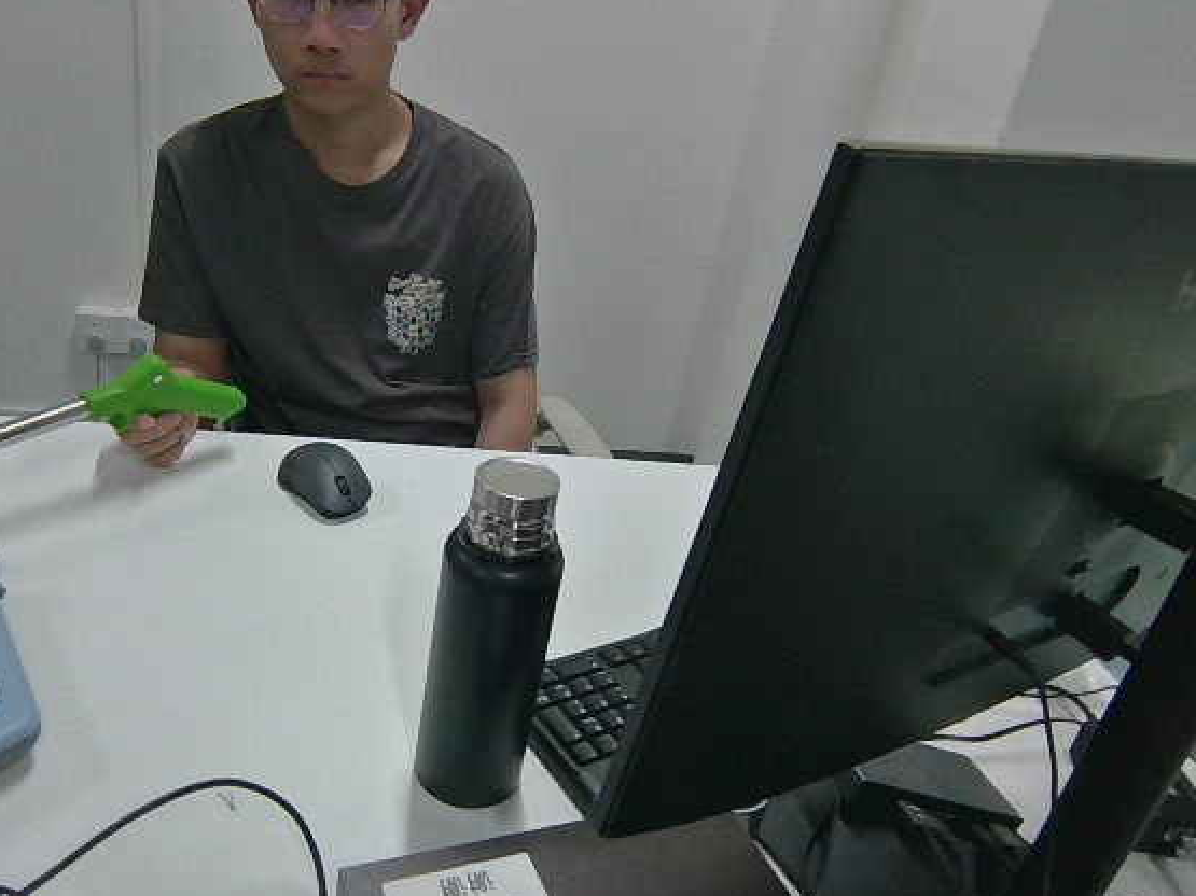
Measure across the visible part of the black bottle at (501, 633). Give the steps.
Physical span: about 6.7 cm
Opposite edges: (434, 623), (547, 641)
Span in the image = sqrt((547 - 434)^2 + (641 - 623)^2) = 114 px
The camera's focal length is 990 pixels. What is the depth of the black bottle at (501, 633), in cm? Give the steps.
Depth = focal length * physical span / span in the image = 990 * 6.7 / 114 = 58.2 cm
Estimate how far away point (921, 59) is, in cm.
173.5
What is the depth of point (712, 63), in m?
2.101
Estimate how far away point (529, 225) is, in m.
1.225
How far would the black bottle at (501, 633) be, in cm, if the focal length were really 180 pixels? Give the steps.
Depth = focal length * physical span / span in the image = 180 * 6.7 / 114 = 10.6 cm
